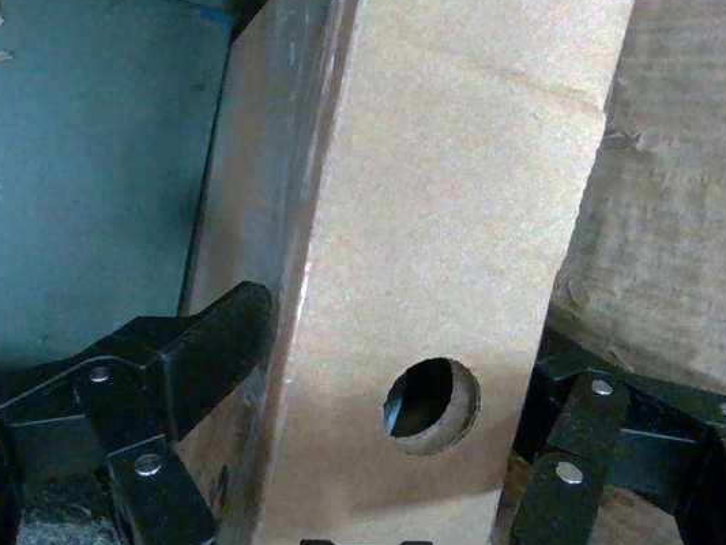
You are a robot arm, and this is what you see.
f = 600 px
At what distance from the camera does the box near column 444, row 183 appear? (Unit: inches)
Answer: 4.6in.
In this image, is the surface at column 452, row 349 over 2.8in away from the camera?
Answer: Yes.
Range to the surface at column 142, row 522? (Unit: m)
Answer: 0.073m.
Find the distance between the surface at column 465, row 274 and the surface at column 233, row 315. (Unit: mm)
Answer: 48mm.
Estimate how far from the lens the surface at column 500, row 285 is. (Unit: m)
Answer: 0.123m.
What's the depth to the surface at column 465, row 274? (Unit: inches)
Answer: 4.7in.
